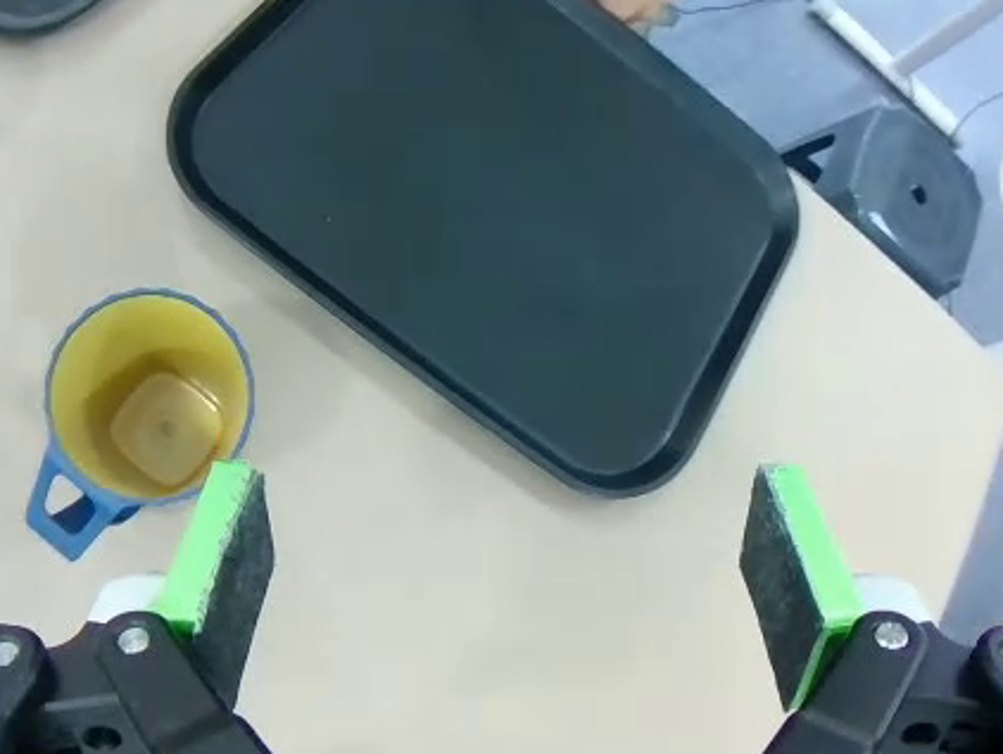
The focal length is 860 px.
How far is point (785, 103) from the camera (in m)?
1.715
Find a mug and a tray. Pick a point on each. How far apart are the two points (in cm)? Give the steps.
Mug: pixel (174, 360), depth ~ 36.6 cm
Tray: pixel (433, 134), depth ~ 48.0 cm
Difference across the image ~ 15.8 cm
Depth difference = 48.0 - 36.6 = 11.4 cm
Distance = sqrt(difference across the image**2 + depth difference**2) = sqrt(15.8**2 + 11.4**2) = 19.5 cm
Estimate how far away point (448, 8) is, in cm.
50.6
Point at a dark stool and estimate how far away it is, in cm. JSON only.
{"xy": [882, 167], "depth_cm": 123.6}
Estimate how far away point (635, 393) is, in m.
0.481
